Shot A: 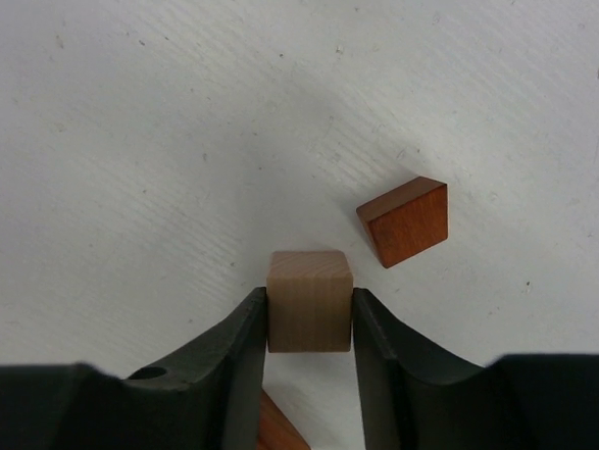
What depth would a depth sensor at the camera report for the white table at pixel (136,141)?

around 16 centimeters

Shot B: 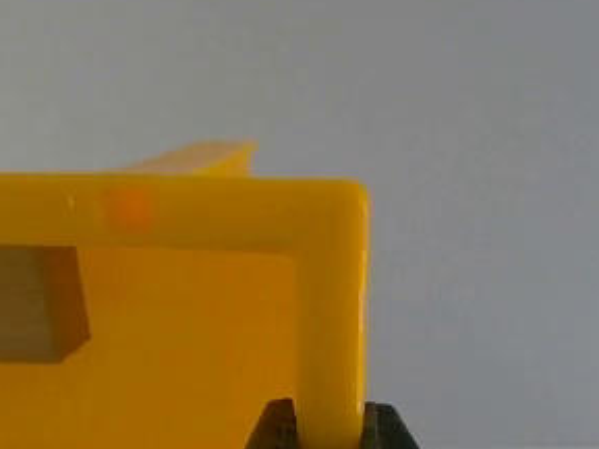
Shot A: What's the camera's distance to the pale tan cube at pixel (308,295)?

around 13 centimeters

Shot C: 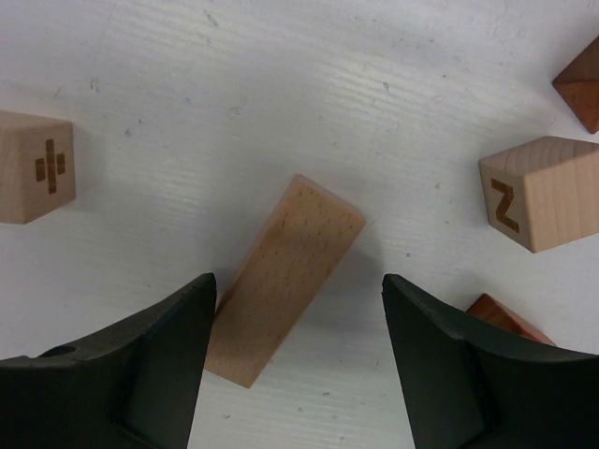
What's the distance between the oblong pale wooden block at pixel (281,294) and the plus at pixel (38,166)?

around 10 centimeters

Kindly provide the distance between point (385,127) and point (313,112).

around 3 centimeters

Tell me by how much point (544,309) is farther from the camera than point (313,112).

around 3 centimeters

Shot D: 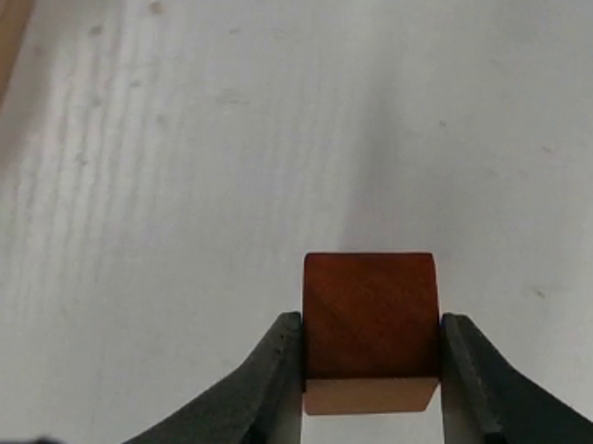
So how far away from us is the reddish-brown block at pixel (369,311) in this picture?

around 15 centimeters

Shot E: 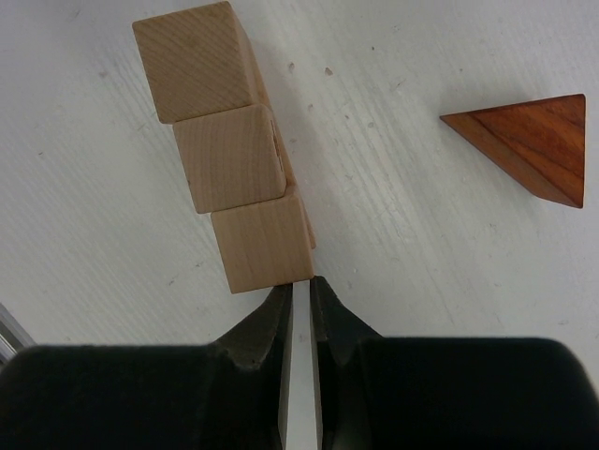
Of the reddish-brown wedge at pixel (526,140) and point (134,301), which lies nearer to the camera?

the reddish-brown wedge at pixel (526,140)

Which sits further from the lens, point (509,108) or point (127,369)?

point (509,108)

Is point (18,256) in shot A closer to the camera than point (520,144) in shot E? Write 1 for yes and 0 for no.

0

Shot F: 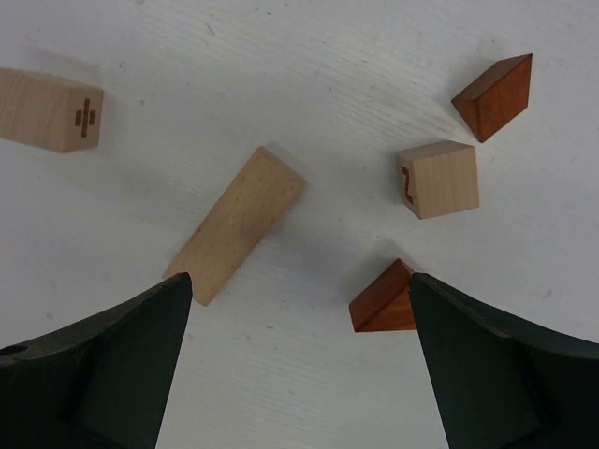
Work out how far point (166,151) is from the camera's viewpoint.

around 19 centimeters

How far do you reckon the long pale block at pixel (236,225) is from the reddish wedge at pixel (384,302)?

around 9 centimeters

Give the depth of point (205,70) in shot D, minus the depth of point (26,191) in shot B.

5 centimeters

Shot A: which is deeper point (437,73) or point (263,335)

point (437,73)

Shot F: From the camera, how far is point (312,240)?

around 21 centimeters

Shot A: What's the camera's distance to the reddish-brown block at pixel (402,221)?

around 14 centimeters

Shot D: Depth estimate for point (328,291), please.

around 15 centimeters

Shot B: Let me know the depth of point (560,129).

around 53 centimeters

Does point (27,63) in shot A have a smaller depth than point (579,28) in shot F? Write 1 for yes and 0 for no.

1

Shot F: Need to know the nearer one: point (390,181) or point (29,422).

point (29,422)

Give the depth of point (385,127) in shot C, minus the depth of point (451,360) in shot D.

3 centimeters

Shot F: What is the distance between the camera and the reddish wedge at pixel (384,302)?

around 19 centimeters

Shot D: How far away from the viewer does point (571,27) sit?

around 17 centimeters

